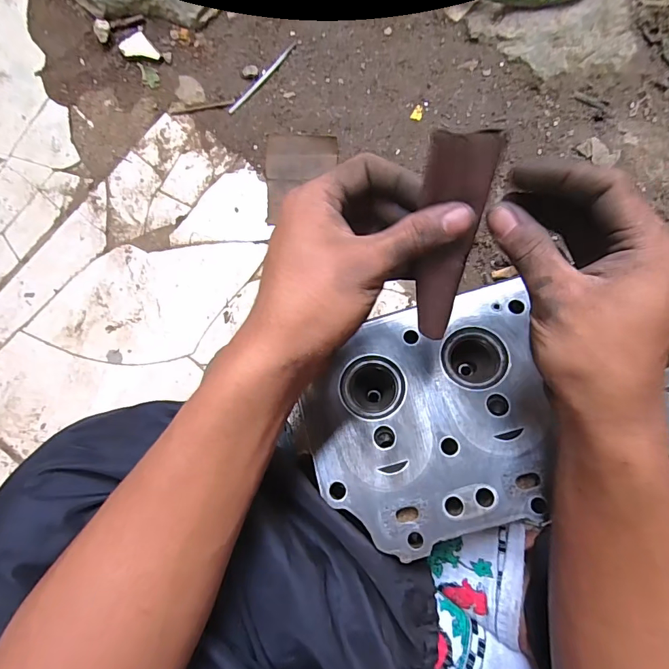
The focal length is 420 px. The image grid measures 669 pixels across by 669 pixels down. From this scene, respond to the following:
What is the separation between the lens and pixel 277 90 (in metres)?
0.465

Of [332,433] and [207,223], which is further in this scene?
[207,223]

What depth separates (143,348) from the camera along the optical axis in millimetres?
454

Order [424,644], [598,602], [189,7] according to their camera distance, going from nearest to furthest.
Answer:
[598,602] → [424,644] → [189,7]

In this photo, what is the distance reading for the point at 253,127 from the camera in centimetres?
46.3

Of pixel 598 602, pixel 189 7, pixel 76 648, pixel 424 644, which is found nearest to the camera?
pixel 76 648

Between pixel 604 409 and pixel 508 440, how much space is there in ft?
0.360

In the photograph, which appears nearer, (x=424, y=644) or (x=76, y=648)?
(x=76, y=648)

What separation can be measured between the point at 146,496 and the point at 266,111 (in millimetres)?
414

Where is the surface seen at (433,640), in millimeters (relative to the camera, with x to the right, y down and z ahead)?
(74, 229, 318)

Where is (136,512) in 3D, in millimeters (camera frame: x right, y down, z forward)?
(-94, 85, 202)

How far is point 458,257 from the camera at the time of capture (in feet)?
0.789

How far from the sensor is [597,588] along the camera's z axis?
23.5cm

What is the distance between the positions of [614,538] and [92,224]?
0.520 metres

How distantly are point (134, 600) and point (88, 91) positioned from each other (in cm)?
50.2

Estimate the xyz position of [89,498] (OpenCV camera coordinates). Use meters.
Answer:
(-0.141, 0.094, 0.245)

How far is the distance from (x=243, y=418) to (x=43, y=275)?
0.379 m

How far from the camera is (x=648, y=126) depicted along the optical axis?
452 millimetres

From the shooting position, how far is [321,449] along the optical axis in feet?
1.047

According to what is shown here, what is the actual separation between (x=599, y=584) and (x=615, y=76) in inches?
19.50

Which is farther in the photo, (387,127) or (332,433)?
(387,127)

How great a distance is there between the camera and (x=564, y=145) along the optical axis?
454mm

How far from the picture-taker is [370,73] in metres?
0.466
